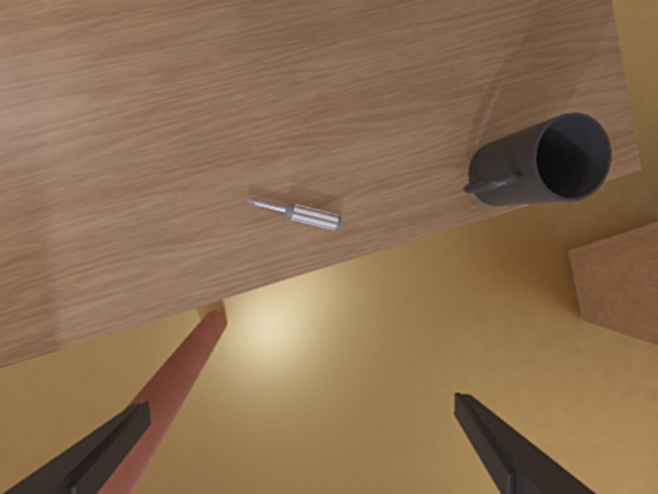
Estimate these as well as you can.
> Need depth of the mug at x=559, y=162 from the camera. Use mm. Roughly is fine.
Approximately 385 millimeters
> What depth does the camera see the spot at x=68, y=426 at? Use mm. Roughly is fine.
Approximately 1188 millimeters
> distance from camera to the screwdriver at x=303, y=214? Use mm. Roughly is fine.
Approximately 388 millimeters
> In terms of depth, which comes first from the camera: the spot at x=563, y=125 or the spot at x=437, y=420?
The spot at x=563, y=125
